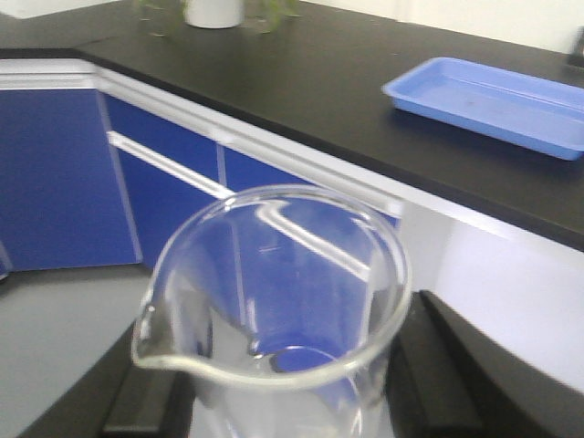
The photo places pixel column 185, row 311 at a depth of 4 inches.
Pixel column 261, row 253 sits 5 inches from the camera.
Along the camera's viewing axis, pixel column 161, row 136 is 40 inches out.
